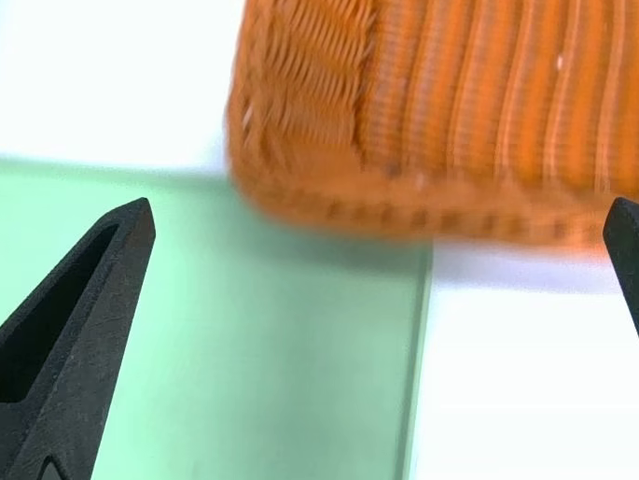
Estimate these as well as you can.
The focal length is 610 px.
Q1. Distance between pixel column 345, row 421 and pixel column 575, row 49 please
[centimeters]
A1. 22.1cm or so.

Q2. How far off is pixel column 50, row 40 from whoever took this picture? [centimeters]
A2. Somewhere near 38.8cm.

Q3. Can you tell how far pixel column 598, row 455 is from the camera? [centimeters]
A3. The camera is 27.9cm from pixel column 598, row 455.

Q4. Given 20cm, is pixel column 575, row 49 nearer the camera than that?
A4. no

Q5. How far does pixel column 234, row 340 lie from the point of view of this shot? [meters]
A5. Estimated at 0.323m.

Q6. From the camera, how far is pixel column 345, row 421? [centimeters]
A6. Somewhere near 30.3cm.

